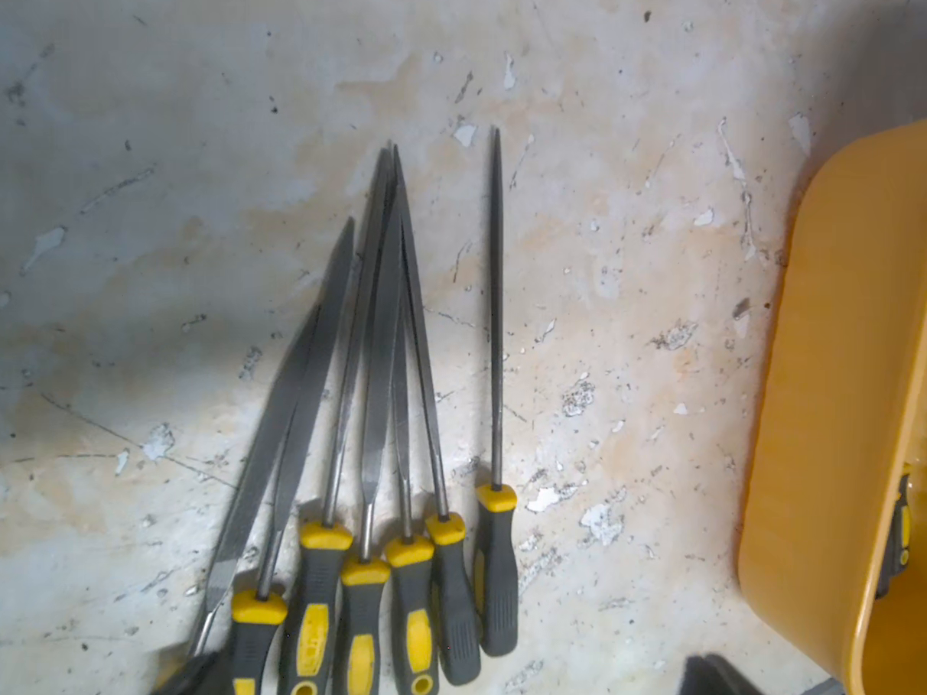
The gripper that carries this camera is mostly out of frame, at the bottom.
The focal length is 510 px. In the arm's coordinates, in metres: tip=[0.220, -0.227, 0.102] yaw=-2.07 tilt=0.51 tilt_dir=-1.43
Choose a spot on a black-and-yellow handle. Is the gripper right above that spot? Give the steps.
Black-and-yellow handle: at (323, 542)
Going straight down, the gripper lands at: (364, 506)
Error right in the picture: about -0.015 m
Error up in the picture: about -0.008 m
Picture right, in the arm's axes = (cos(yaw), sin(yaw)) = (cos(-2.07), sin(-2.07)) = (-0.479, -0.878)
Picture up, in the arm's axes = (-sin(yaw), cos(yaw)) = (0.878, -0.479)
Move = error right * picture right + error up * picture up = -0.015 * (-0.479, -0.878) + (-0.008) * (0.878, -0.479) = (0.000, 0.017) m
Goal = tip + move = (0.220, -0.227) + (0.000, 0.017) = (0.220, -0.210) m
Length of the move = sqrt(0.000^2 + 0.017^2) = 0.017 m
Lined up (within 0.02 m)? 0.017 < 0.02, so yes
